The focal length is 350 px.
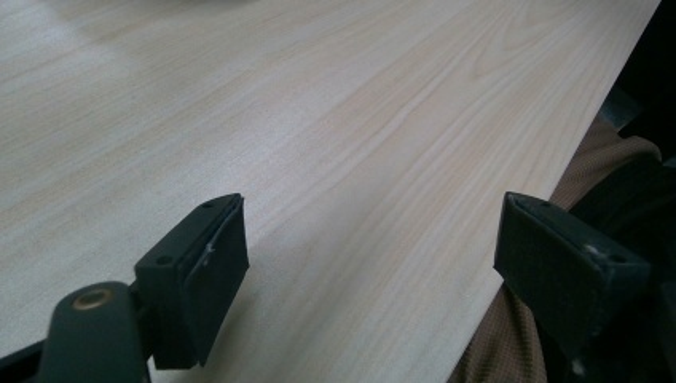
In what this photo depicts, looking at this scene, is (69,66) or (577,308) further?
(69,66)

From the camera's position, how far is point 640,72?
1129 mm

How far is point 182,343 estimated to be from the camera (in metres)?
0.07

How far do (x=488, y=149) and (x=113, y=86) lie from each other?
17.3cm

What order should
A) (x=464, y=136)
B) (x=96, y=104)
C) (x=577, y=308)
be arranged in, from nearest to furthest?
1. (x=577, y=308)
2. (x=96, y=104)
3. (x=464, y=136)

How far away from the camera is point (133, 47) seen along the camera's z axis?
145 mm

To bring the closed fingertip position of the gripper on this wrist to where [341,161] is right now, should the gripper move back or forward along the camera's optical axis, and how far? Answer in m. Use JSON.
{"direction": "forward", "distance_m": 0.037}

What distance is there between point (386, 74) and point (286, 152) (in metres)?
0.07

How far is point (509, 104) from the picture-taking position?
0.20 metres

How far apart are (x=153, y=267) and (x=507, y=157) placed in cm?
17.3

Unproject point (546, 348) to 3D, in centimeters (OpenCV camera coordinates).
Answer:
(12.2, 9.2, 20.1)

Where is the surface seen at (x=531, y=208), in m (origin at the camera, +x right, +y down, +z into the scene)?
(0.046, 0.004, 0.083)

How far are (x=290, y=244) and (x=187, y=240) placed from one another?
6.3cm

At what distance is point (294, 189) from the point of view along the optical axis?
0.14 meters

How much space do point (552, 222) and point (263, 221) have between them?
0.306ft

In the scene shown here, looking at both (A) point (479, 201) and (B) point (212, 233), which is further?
(A) point (479, 201)

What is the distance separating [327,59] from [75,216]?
125mm

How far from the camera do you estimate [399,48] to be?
19.1 centimetres

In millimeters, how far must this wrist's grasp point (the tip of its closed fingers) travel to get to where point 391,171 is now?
48

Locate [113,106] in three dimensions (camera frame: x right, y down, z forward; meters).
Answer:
(-0.086, -0.033, 0.132)

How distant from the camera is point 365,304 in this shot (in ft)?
0.42

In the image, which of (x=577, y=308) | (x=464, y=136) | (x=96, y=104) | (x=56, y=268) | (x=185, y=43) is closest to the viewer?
(x=577, y=308)

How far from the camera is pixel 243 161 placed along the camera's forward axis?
138 mm

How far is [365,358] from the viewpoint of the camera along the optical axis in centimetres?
12.1

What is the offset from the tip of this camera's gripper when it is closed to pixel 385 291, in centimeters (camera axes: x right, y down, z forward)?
(0.8, 3.1, 1.9)

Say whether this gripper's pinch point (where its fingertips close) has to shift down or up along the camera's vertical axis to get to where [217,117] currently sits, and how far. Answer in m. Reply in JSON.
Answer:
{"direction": "up", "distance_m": 0.038}
